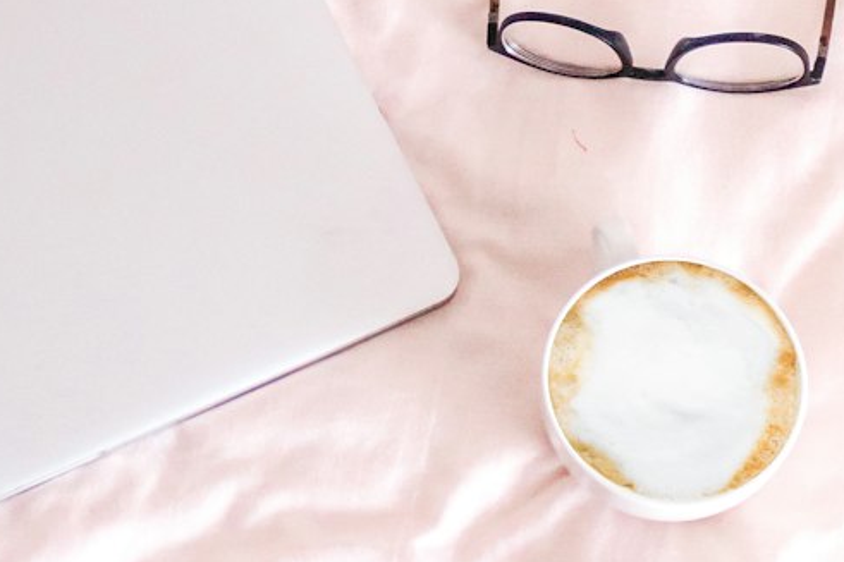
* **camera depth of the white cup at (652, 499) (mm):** 895
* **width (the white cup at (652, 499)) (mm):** 95
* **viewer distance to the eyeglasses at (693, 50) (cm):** 98
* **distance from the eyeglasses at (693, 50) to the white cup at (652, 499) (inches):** 7
